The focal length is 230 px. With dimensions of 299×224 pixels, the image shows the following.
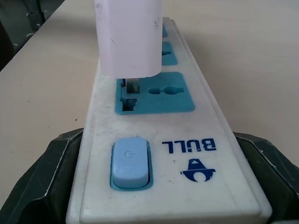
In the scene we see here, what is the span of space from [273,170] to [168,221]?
0.034 metres

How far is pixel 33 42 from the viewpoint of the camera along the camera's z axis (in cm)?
22.8

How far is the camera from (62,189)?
0.063 meters

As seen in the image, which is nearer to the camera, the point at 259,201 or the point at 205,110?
the point at 259,201

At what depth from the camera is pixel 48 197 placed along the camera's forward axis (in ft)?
0.187

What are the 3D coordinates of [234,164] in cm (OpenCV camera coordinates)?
(2.6, 1.6, 6.9)

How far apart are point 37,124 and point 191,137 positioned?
0.099 meters

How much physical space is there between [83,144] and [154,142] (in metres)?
0.024

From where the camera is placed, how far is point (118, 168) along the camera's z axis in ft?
0.213

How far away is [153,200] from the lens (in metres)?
0.061

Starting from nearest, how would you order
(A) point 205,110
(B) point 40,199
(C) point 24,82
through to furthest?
(B) point 40,199
(A) point 205,110
(C) point 24,82

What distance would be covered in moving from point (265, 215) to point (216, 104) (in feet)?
0.151

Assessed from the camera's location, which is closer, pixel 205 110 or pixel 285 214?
pixel 285 214

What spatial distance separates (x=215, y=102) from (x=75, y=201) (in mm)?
66

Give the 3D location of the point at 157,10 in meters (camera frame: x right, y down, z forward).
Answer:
(0.002, -0.031, 0.068)

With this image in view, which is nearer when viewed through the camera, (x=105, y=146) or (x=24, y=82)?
(x=105, y=146)

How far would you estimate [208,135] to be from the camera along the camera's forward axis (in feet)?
0.256

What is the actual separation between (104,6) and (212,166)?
0.056 metres

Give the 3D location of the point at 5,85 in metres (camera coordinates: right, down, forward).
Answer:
(-0.109, -0.020, 0.164)

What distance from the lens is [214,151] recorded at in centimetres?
7.3

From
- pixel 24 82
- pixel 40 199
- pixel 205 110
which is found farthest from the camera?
pixel 24 82

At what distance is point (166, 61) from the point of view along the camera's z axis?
124 mm

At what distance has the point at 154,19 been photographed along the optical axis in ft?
0.225
